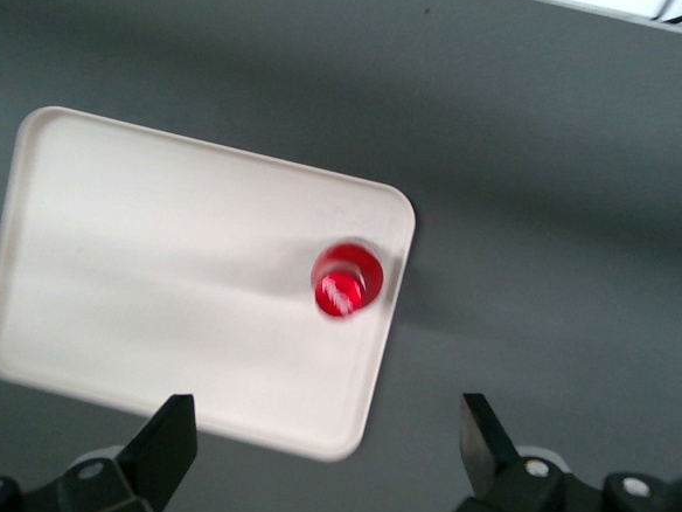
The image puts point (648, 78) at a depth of 404 millimeters.
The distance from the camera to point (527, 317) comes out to 426 millimeters.
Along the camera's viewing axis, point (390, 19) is 409 millimeters out.
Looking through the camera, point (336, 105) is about 417 millimeters away.
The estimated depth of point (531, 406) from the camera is 432 millimeters.
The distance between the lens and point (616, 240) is 416 millimeters.
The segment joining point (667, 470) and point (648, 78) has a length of 376 millimeters.
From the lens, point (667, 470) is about 431 millimeters away.
